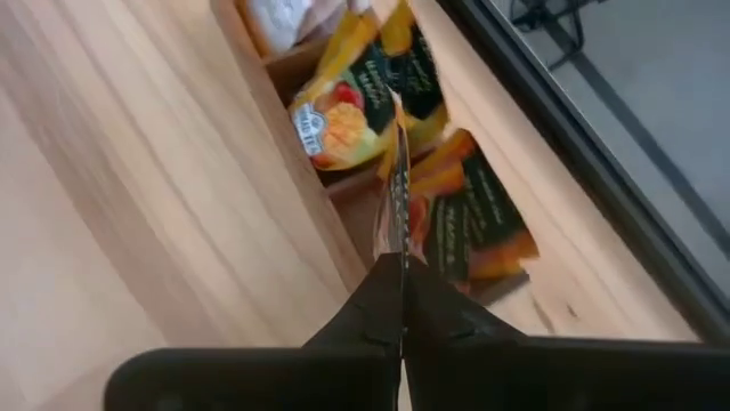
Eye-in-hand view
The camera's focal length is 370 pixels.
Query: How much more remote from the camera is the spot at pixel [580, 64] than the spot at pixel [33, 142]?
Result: 113.8 cm
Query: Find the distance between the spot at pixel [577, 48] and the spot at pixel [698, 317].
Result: 141.6 cm
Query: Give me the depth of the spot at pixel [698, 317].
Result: 24.6 cm
